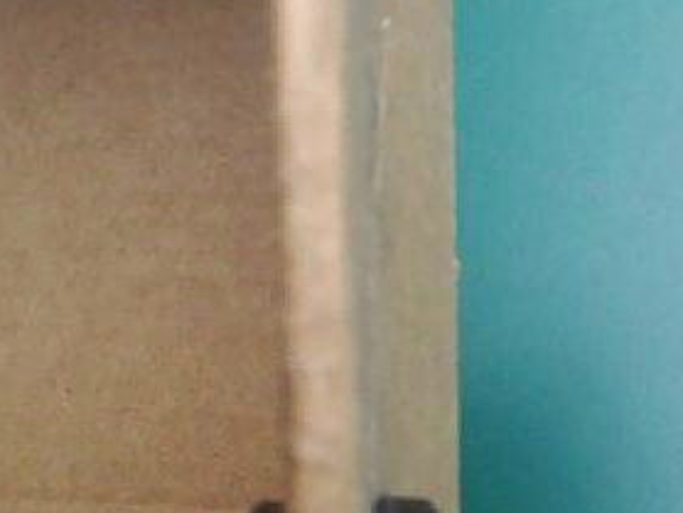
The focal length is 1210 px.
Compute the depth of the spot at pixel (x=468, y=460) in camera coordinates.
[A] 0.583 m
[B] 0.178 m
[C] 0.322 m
[C]
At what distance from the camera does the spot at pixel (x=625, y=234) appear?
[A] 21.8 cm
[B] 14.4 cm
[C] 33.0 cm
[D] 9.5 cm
[C]
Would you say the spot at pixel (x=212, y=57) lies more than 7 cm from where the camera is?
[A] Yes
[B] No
[A]
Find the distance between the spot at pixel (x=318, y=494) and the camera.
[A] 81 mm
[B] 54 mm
[A]
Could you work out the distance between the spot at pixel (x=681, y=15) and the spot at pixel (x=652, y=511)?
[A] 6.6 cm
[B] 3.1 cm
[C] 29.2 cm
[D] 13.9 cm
[D]
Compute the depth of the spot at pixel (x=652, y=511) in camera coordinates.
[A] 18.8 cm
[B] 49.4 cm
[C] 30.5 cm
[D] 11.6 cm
[C]
